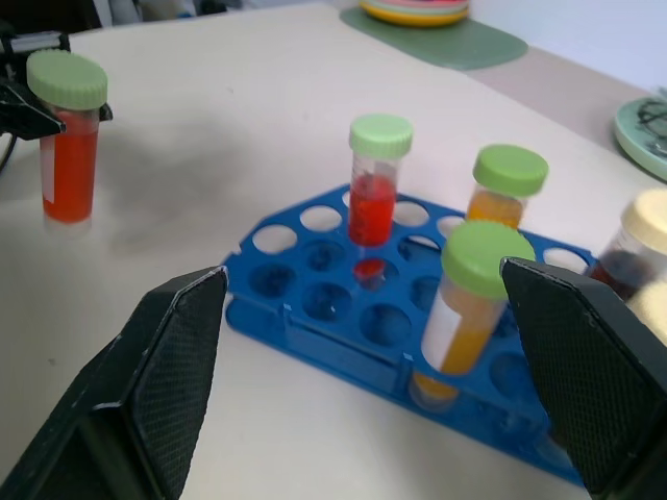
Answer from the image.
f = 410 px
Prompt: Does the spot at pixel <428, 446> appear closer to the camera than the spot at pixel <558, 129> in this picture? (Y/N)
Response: Y

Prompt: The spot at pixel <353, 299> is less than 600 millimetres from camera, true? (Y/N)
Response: Y

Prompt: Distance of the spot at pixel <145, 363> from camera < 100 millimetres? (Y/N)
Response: Y

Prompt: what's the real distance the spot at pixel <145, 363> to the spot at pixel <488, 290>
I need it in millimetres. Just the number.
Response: 124

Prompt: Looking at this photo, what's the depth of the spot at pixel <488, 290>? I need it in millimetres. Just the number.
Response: 150

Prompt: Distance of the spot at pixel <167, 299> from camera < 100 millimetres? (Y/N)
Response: Y

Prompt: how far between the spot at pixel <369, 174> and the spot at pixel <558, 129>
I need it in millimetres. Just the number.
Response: 352

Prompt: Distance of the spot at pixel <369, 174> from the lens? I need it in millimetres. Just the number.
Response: 222

